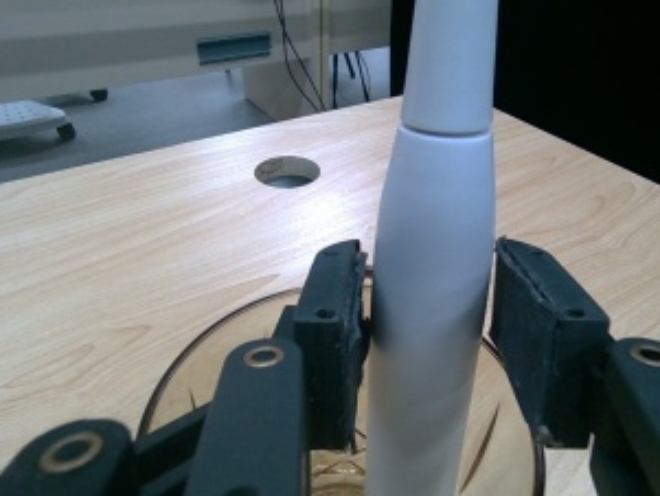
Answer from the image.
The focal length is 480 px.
Q1. Tell me the distance from the viewpoint to the white toothbrush seen at (430, 262). In cm, please. Return JSON.
A1. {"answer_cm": 8.6}

Q2. How far back from the lens is pixel (156, 268)? In cm, please. Return JSON.
A2. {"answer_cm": 28.1}

Q3. Give me the range from the camera to pixel (463, 301). In cm, please. Return JSON.
A3. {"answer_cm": 8.7}

Q4. What's the depth of pixel (53, 27) in this frame? In cm, please. Return JSON.
A4. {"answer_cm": 114.5}

Q5. Checking: how far is pixel (268, 192) from my camera right now? In cm, please. Return JSON.
A5. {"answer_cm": 34.7}

Q6. By how much does the camera's distance to pixel (95, 189) exceed its distance to pixel (145, 358)? In cm, please. Return JSON.
A6. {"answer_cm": 11.7}

